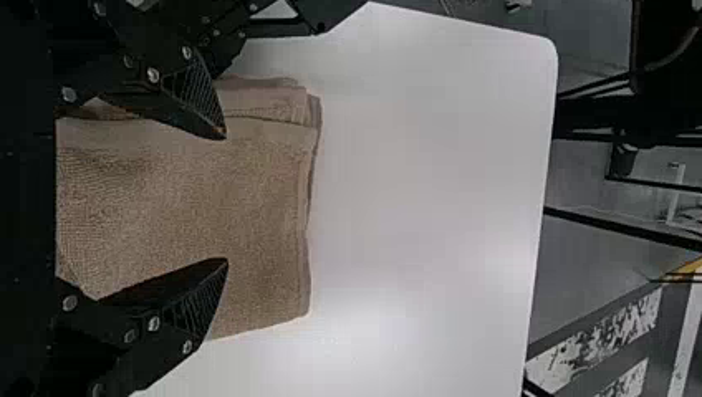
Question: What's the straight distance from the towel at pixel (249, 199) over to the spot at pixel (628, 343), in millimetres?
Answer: Approximately 4100 millimetres

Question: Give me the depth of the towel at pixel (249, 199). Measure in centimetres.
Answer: Approximately 30 centimetres

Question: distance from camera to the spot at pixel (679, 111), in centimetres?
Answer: Approximately 130 centimetres

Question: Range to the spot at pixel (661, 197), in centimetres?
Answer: Approximately 298 centimetres

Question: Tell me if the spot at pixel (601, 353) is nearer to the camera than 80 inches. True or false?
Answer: False

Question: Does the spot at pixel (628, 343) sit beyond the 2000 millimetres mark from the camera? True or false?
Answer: True

